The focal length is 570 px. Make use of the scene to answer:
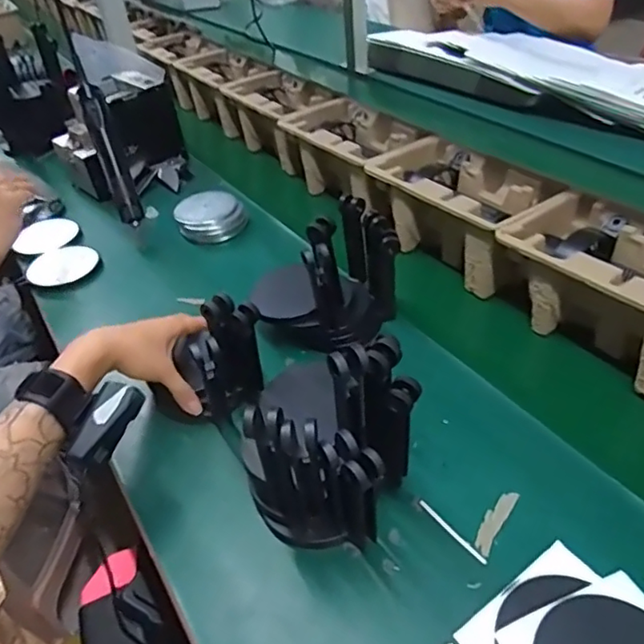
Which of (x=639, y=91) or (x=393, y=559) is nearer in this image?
(x=393, y=559)

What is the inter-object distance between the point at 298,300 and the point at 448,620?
13.53 inches

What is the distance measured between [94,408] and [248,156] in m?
0.779

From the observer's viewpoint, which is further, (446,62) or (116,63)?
(446,62)

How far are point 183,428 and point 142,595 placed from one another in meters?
0.248

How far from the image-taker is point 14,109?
114.5cm

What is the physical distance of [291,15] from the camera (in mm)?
2134

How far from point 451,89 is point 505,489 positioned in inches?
40.24

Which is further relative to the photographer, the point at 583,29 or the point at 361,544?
the point at 583,29

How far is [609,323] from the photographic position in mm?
584

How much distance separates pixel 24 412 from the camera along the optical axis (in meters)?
0.425

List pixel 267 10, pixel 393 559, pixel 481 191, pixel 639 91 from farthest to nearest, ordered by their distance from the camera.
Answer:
pixel 267 10 > pixel 639 91 > pixel 481 191 > pixel 393 559

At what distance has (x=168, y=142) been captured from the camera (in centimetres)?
100.0

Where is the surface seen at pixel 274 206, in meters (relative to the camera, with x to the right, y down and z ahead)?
(-0.088, -0.213, 1.050)

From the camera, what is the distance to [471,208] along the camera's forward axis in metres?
0.660

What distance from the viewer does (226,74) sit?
47.97 inches

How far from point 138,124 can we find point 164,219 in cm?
17.9

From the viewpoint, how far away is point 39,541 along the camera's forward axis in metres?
1.091

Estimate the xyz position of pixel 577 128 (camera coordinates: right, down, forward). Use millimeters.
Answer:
(493, -373, 1102)

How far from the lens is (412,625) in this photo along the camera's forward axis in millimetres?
404

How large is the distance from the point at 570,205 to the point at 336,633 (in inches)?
20.16

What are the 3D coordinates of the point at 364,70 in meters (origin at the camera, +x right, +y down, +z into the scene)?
(0.104, -0.613, 1.390)

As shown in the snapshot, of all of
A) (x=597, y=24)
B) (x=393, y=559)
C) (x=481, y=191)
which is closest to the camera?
(x=393, y=559)
